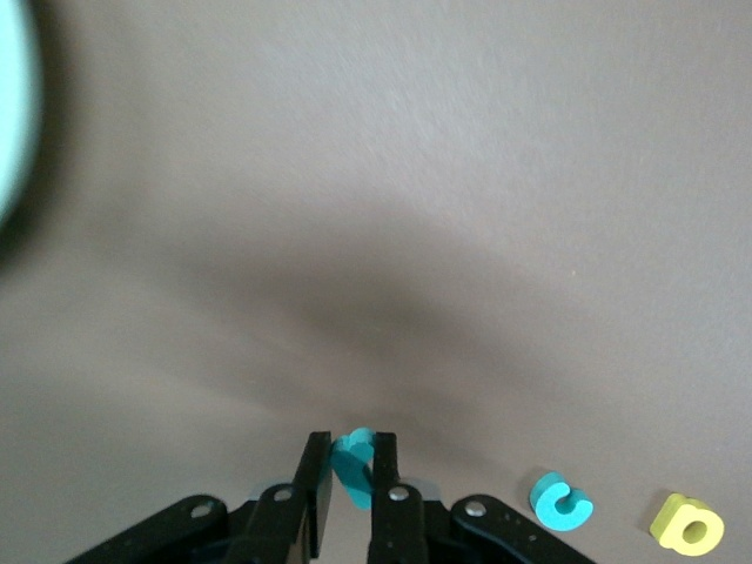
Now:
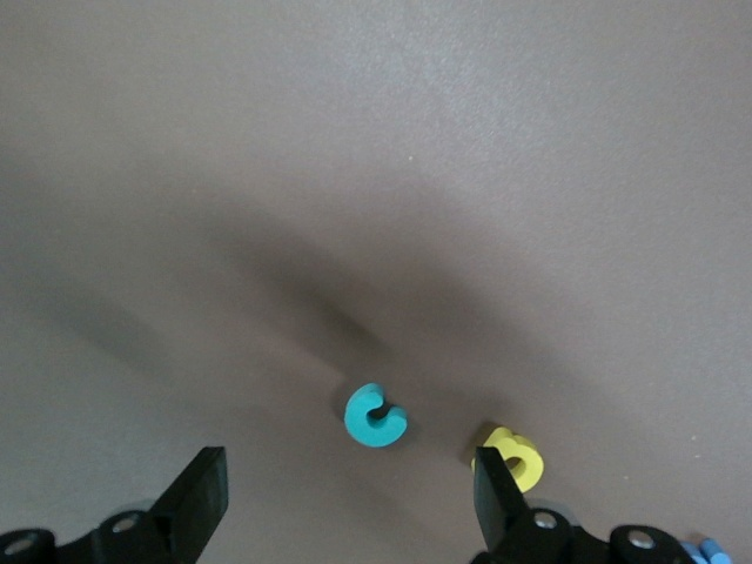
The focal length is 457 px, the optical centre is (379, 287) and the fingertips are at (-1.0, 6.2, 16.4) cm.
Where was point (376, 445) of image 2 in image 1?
[569, 529]
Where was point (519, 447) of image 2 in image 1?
[699, 511]
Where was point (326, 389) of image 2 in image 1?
[509, 483]
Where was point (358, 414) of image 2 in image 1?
[548, 504]
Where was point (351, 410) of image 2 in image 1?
[541, 502]
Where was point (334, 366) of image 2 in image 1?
[516, 462]
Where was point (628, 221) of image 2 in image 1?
out of view
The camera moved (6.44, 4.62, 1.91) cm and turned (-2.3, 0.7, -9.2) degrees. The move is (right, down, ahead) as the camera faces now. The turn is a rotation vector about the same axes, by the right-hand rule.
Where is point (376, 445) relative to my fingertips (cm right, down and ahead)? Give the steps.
Match in image 1: (569, 529)
Lens distortion: small
Corrected for the turn = (569, 529) rotated by (2.3, -0.7, 9.2) degrees = (520, 531)
Shift in x = 520 − 376 = 144 px
Pixels from centre = 520 − 379 = 141 px
Depth = (focal length × move right − pixels from centre × move ahead) / shift = (457 × 6.44 − 141 × 1.91) / 144 = (2943.08 − 269.31) / 144 = 2673.77 / 144 = 18.6 cm
Right of the camera = (x − centre x) × depth / focal length = (376 − 379) × 18.6 / 457 = -0.1 cm
Down from the camera = (y − centre y) × depth / focal length = (445 − 287) × 18.6 / 457 = 6.4 cm
Offset = (right, down, depth) − fingertips = (-0.1, 6.4, 18.6) − (-1.0, 6.2, 16.4) = (0.9, 0.2, 2.2) cm
Between the fingers? no
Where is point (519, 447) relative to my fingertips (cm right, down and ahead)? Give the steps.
Match in image 1: (699, 511)
Lens distortion: small
Corrected for the turn = (699, 511) rotated by (2.3, -0.7, 9.2) degrees = (647, 533)
Shift in x = 647 − 519 = 128 px
Pixels from centre = 647 − 379 = 268 px
Depth = (focal length × move right − pixels from centre × move ahead) / shift = (457 × 6.44 − 268 × 1.91) / 128 = (2943.08 − 511.88) / 128 = 2431.2 / 128 = 19.0 cm
Right of the camera = (x − centre x) × depth / focal length = (519 − 379) × 19.0 / 457 = 5.8 cm
Down from the camera = (y − centre y) × depth / focal length = (447 − 287) × 19.0 / 457 = 6.7 cm
Offset = (right, down, depth) − fingertips = (5.8, 6.7, 19.0) − (-1.0, 6.2, 16.4) = (6.8, 0.5, 2.6) cm
Between the fingers? no
